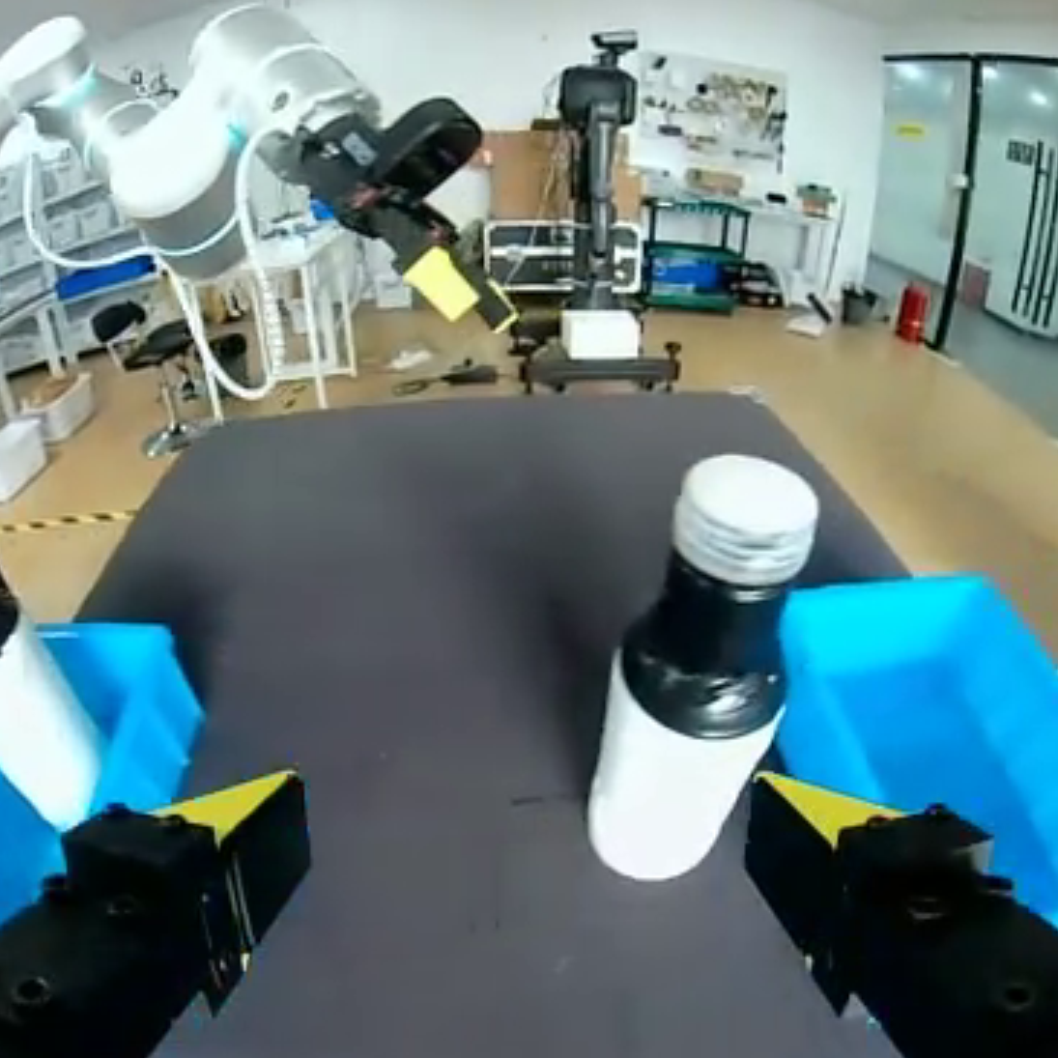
The span of the bottle at pixel <694, 688> from edge to edge is 5.7 cm.
Of the cap at pixel <746, 514> and the bottle at pixel <694, 688>, the one nearer the lens is the cap.
